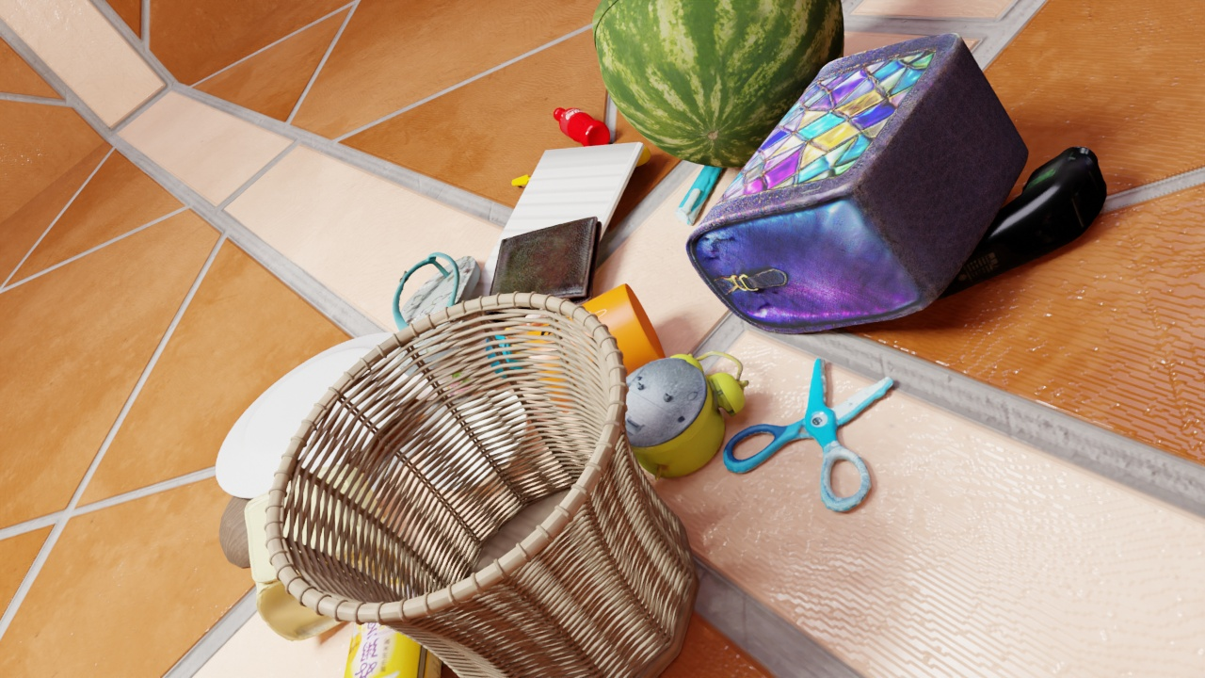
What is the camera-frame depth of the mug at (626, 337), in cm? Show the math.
Edge pixels: (540, 373), (647, 316)
Actual span parallel to the image plane ≈ 10.6 cm
Apparent span = sqrt((647 - 540)^2 + (373 - 316)^2) = 121 px
Focal length ≈ 860 px
Distance = focal length * actual span / apparent span = 860 * 10.6 / 121 = 75.3 cm
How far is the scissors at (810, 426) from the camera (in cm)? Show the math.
Edge pixels: (724, 445), (870, 486)
Actual span parallel to the image plane ≈ 10.8 cm
Apparent span = sqrt((870 - 724)^2 + (486 - 445)^2) = 152 px
Distance = focal length * actual span / apparent span = 860 * 10.8 / 152 = 61.1 cm
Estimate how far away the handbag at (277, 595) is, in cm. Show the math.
Edge pixels: (330, 474), (330, 629)
Actual span parallel to the image plane ≈ 13.1 cm
Apparent span = 629 - 474 = 155 px
Distance = focal length * actual span / apparent span = 860 * 13.1 / 155 = 72.7 cm
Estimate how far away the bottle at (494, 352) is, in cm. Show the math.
Edge pixels: (405, 368), (522, 361)
Actual span parallel to the image plane ≈ 11.1 cm
Apparent span = sqrt((522 - 405)^2 + (368 - 361)^2) = 117 px
Distance = focal length * actual span / apparent span = 860 * 11.1 / 117 = 81.6 cm
